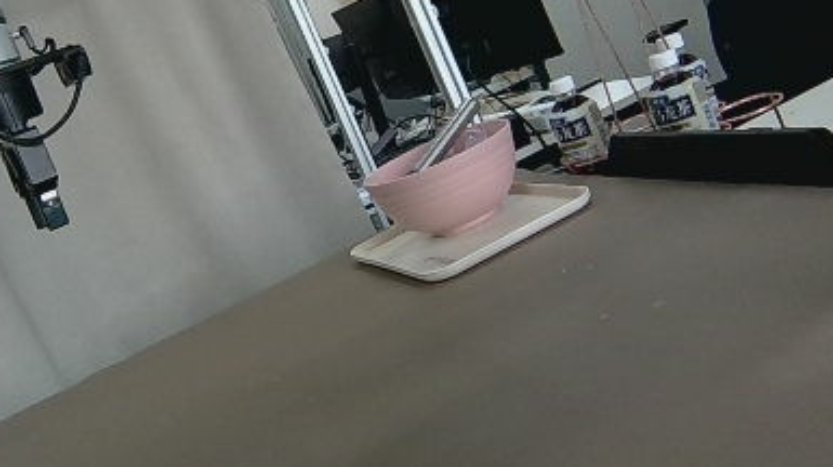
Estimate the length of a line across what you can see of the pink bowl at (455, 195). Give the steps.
True size ≈ 16.7 cm
Edge pixels: (382, 209), (513, 163)
Size in the image = √((513 - 382)² + (209 - 163)²) = 139 px
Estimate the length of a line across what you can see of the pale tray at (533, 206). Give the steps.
True size ≈ 25.4 cm
Edge pixels: (379, 267), (589, 193)
Size in the image = √((589 - 379)² + (267 - 193)²) = 223 px
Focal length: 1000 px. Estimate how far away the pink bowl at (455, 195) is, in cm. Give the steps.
Distance = focal length · true size / size in the image = 1000 · 16.7 / 139 = 120.1 cm
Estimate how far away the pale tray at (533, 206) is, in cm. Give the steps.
Distance = focal length · true size / size in the image = 1000 · 25.4 / 223 = 113.9 cm
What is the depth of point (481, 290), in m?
0.97
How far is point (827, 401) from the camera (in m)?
0.54
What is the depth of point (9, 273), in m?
1.91
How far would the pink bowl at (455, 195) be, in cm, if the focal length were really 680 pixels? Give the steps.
Distance = focal length · true size / size in the image = 680 · 16.7 / 139 = 81.7 cm
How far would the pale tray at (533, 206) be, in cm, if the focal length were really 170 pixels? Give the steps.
Distance = focal length · true size / size in the image = 170 · 25.4 / 223 = 19.4 cm
